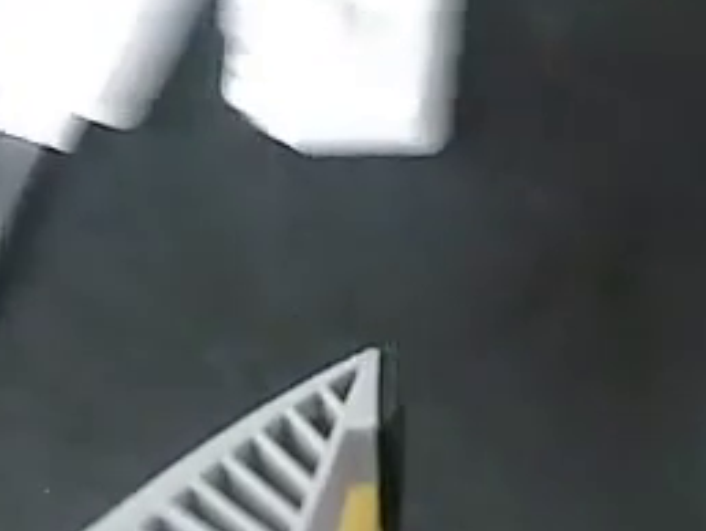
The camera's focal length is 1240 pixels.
What is the distance between the camera and point (110, 17)?
21.2 cm
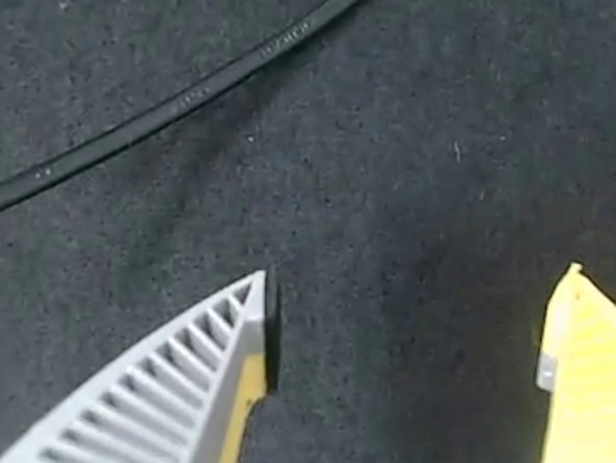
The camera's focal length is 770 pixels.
What is the distance between the camera and point (43, 301)?
17.5 cm
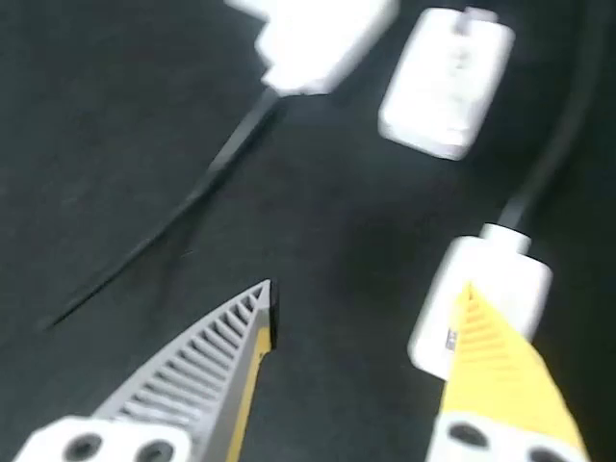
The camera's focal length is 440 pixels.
What is the distance between the camera and point (501, 254)?
16.1 cm
